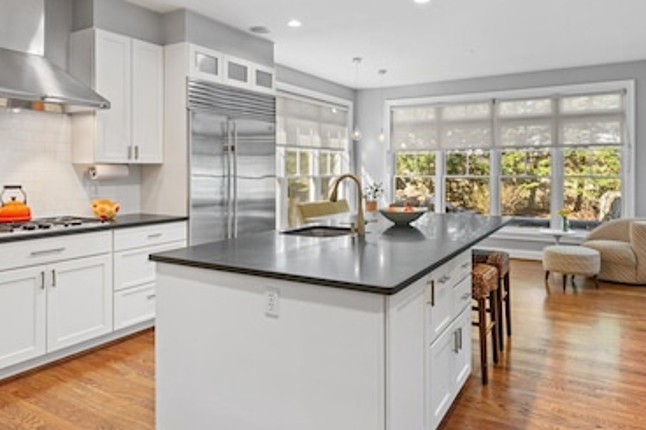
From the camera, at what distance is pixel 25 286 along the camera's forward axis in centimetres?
337

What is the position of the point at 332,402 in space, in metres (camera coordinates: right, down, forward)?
(0.04, 0.70, 1.94)

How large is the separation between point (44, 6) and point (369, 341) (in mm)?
3783

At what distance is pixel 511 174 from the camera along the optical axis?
718 centimetres

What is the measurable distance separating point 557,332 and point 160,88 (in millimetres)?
4054

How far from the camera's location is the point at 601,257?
5.48 m

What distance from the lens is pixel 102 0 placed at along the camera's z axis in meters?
4.05

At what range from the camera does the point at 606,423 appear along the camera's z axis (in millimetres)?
2586

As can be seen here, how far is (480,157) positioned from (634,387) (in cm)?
491

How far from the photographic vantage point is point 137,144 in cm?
436

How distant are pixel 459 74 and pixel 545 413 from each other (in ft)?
17.7

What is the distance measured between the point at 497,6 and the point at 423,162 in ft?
13.1

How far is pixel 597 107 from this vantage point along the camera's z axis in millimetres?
6405

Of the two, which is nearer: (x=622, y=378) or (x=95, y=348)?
(x=622, y=378)

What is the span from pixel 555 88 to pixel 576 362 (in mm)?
4528

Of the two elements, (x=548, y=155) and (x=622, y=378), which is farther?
(x=548, y=155)

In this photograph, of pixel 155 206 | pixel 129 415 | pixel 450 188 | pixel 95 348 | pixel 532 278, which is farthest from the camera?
pixel 450 188

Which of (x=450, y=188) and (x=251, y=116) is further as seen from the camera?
(x=450, y=188)

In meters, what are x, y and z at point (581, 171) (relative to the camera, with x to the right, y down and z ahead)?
(3.66, -0.63, 6.63)

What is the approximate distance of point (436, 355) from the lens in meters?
2.35

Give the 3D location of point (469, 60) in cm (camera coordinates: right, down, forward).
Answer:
(193, -204, 611)

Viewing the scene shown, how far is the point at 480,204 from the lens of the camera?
24.8ft

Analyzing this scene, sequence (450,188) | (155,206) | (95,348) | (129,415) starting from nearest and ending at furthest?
(129,415)
(95,348)
(155,206)
(450,188)
